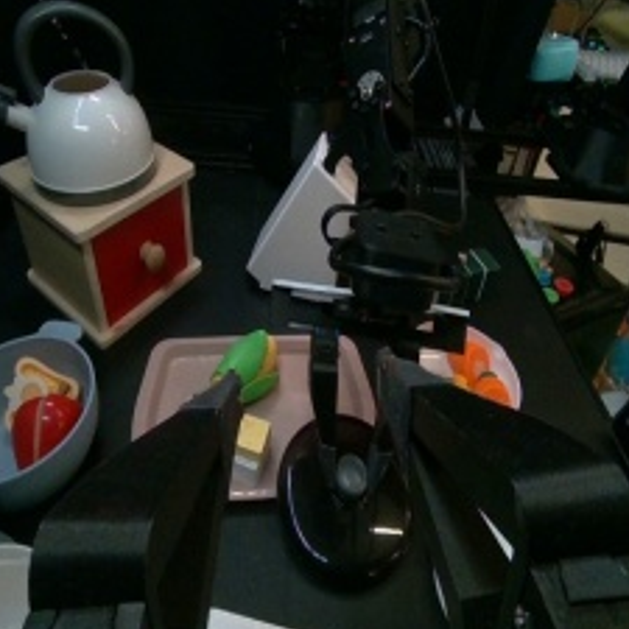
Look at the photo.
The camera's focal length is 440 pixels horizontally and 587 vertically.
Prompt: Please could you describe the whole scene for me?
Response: A robot gripper reaches over a dark table set with toy kitchen items and containers holding toy food. Around them are a small wooden box with a red front, a white wedge-shaped object and some dark robotic equipment. More colourful clutter is visible in the background on the right.

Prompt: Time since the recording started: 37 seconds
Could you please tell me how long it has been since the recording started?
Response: 37 seconds

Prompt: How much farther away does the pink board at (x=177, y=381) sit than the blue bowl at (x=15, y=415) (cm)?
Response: 7.9 centimeters

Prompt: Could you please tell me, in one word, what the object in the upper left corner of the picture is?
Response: Kettle

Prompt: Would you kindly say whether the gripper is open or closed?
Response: It is open.

